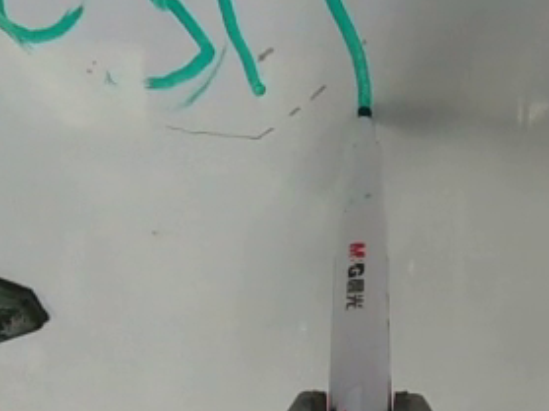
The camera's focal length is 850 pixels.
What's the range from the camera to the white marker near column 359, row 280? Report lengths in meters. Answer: Roughly 0.148m
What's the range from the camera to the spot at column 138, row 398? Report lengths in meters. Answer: Roughly 0.263m
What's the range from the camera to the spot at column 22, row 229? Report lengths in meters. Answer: Roughly 0.228m
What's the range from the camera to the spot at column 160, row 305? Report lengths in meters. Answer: Roughly 0.237m
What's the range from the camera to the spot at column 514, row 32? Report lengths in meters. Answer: Roughly 0.170m
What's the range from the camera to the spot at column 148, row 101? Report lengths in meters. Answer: Roughly 0.197m
